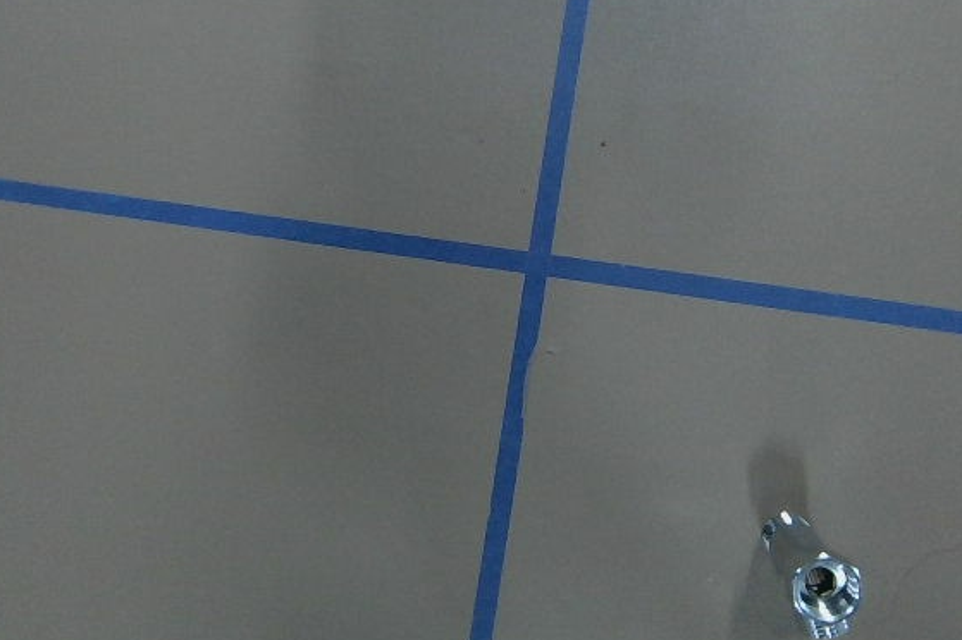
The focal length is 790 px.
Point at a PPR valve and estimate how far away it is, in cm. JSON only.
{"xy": [823, 580], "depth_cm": 30.1}
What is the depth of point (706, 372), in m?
0.350
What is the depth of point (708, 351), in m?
0.350
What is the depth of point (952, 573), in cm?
34.1
